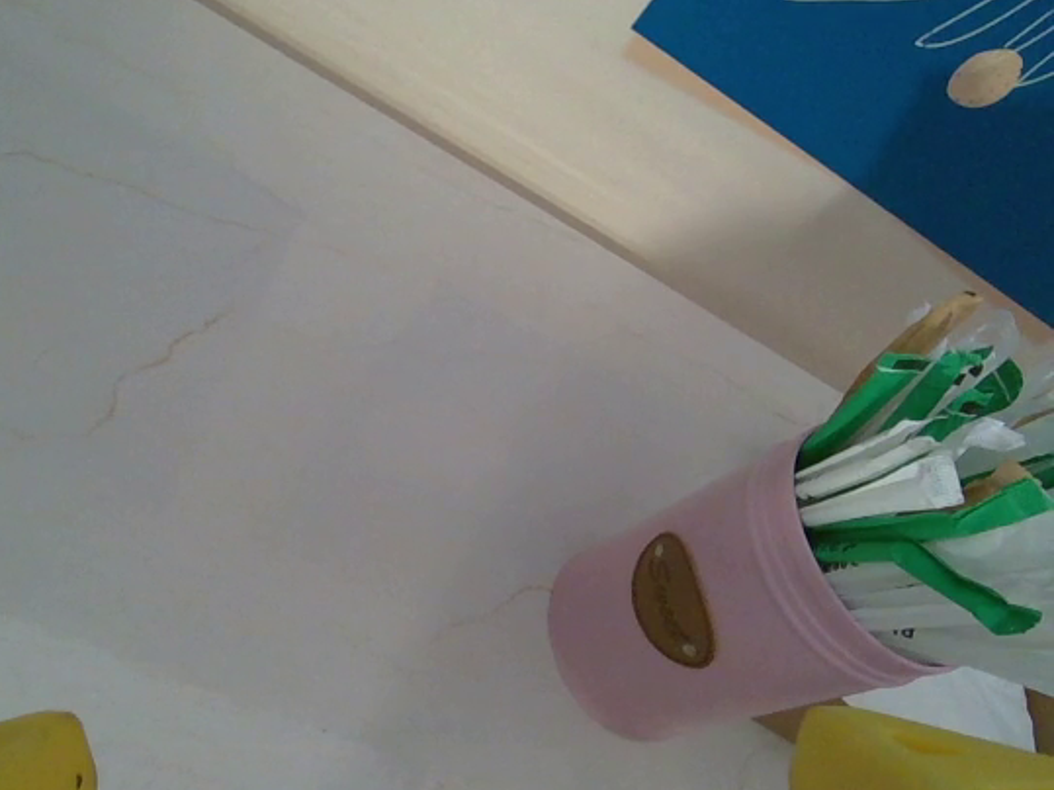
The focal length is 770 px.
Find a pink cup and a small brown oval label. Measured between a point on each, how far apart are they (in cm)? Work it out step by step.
Pink cup: at (704, 614), depth ≈ 30.9 cm
Small brown oval label: at (669, 601), depth ≈ 32.4 cm
Difference in the image plane ≈ 1.0 cm
Depth difference = 32.4 − 30.9 = 1.5 cm
Straight-line distance = √(difference in the image plane² + depth difference²) = √(1.0² + 1.5²) = 1.8 cm
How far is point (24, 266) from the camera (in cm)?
34.9
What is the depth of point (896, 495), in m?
0.235
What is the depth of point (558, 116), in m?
0.515
